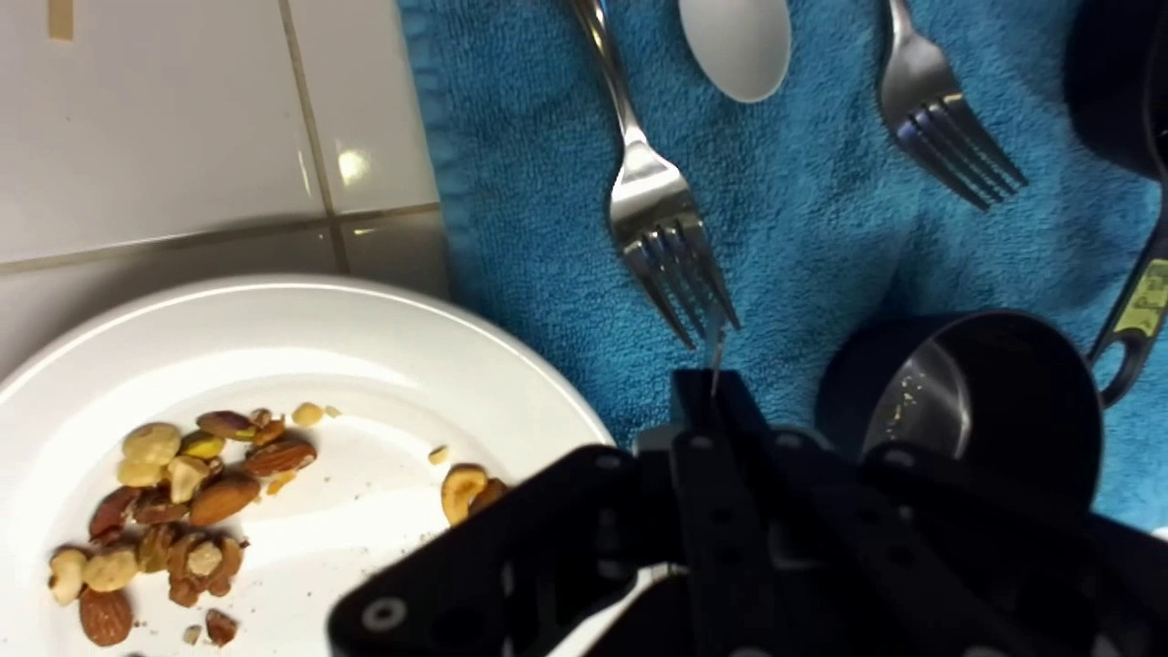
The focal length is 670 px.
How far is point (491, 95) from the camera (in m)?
0.206
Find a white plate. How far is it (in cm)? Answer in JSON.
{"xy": [301, 316], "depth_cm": 18.9}
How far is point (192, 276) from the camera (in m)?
0.201
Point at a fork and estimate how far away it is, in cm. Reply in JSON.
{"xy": [657, 204], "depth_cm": 21.9}
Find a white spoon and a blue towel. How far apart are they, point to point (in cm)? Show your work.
White spoon: at (745, 46), depth ~ 21.0 cm
Blue towel: at (538, 182), depth ~ 20.8 cm
Offset in the image plane ~ 7.8 cm
Depth offset = 21.0 - 20.8 = 0.2 cm
Straight-line distance = sqrt(offset in the image plane**2 + depth offset**2) = sqrt(7.8**2 + 0.2**2) = 7.8 cm
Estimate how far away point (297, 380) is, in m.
0.197
